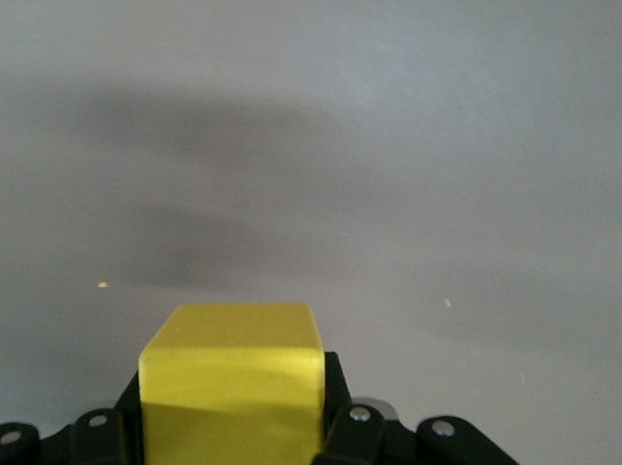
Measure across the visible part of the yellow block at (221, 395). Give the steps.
Actual size ≈ 5.0 cm
Edge pixels: (140, 395), (323, 395)
Size in pixels = 323 − 140 = 183 px
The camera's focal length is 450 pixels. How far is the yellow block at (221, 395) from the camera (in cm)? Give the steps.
Depth = focal length × actual size / size in pixels = 450 × 5.0 / 183 = 12.3 cm
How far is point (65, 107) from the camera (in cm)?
29.8
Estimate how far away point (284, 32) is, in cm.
27.4
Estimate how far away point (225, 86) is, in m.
0.286
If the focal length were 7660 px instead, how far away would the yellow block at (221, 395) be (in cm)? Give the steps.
Depth = focal length × actual size / size in pixels = 7660 × 5.0 / 183 = 209.3 cm
